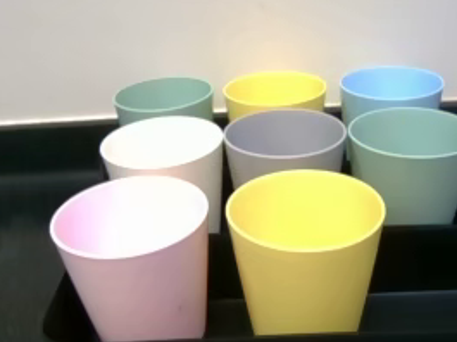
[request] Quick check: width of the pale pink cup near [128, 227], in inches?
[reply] 2.6in
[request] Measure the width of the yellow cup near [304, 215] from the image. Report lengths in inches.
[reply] 2.5in
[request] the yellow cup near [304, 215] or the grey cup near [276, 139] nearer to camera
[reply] the yellow cup
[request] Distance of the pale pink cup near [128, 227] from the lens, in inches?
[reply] 11.9in
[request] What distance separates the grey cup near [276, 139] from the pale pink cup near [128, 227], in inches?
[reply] 4.9in
